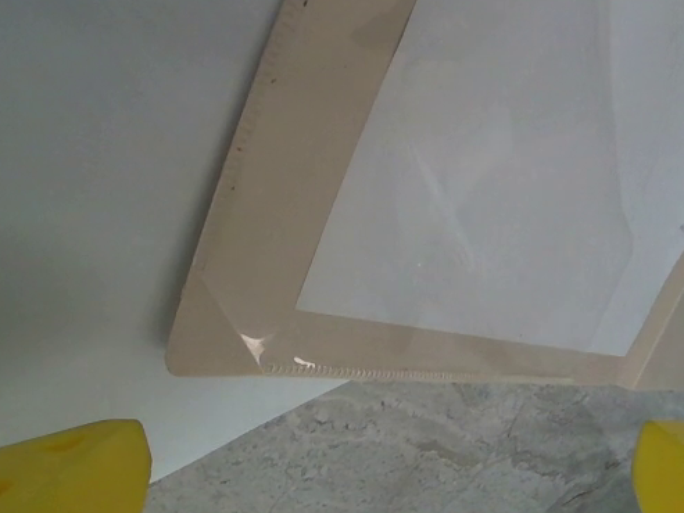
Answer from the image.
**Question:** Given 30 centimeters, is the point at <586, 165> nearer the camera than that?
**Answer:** yes

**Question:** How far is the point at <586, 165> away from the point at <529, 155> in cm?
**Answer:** 3.3

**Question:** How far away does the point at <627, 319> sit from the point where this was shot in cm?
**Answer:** 25.5

